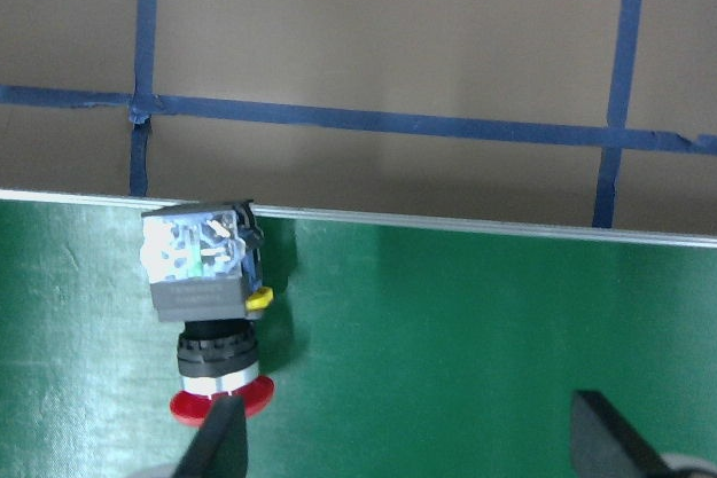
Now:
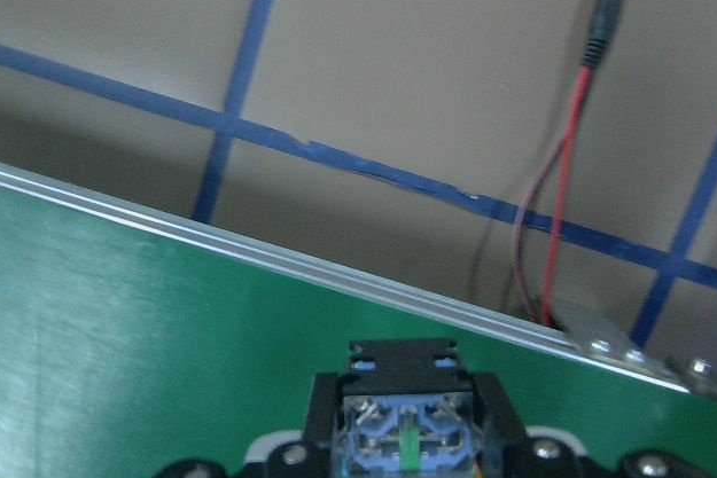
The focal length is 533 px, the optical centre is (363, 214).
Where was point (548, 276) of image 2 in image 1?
out of view
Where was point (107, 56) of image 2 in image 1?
[483, 100]
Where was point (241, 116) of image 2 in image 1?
[626, 127]
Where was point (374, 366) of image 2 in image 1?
moved
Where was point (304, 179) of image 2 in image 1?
[699, 174]
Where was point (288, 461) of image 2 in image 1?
on the gripper
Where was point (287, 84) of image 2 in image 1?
[669, 85]
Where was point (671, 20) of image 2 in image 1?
out of view
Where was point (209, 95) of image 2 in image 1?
[591, 114]
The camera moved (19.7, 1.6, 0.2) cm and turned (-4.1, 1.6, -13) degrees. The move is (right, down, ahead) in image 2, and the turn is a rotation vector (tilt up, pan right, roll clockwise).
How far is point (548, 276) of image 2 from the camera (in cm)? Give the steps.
In image 1: out of view, so can't triangulate
Estimated depth ≈ 27.4 cm
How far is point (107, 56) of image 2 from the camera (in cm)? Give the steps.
In image 1: (483, 100)
Lens distortion: small
Without the rotation = (483, 100) rotated by (4.1, -1.6, 13) degrees = (496, 89)
Disparity in x = 496 − 107 = 389 px
Pixels from centre = 496 − 363 = 133 px
Depth = (focal length × move right − pixels from centre × move ahead) / disparity = (533 × 19.7 − 133 × 0.2) / 389 = (10500.1 − 26.6) / 389 = 10473.5 / 389 = 26.9 cm
